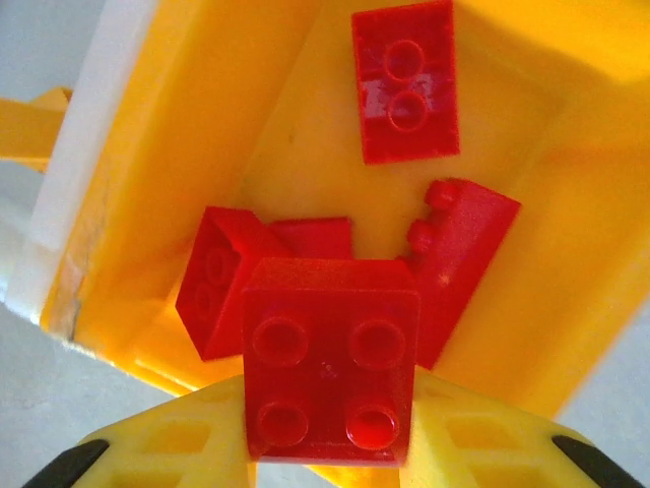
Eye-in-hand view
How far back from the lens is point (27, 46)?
approximately 161 millimeters
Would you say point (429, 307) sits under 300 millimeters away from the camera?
yes
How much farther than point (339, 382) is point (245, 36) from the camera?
approximately 38 millimeters
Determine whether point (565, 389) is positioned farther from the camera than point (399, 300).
yes
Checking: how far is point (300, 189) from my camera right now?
approximately 163 millimeters
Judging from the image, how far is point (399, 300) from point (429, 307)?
approximately 70 millimeters
